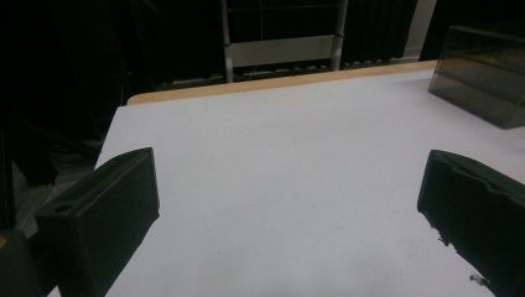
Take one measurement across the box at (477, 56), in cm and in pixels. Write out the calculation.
Actual span ~ 12.3 cm
Opposite edges: (477, 25), (477, 115)
Apparent span = 115 - 25 = 90 px
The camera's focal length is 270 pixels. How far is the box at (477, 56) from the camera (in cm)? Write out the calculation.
Distance from the camera = focal length * actual span / apparent span = 270 * 12.3 / 90 = 36.9 cm
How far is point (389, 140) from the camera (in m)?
0.328
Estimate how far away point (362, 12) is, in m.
2.224
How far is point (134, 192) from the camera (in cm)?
7.5
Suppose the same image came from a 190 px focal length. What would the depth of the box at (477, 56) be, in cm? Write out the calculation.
Distance from the camera = focal length * actual span / apparent span = 190 * 12.3 / 90 = 26.0 cm
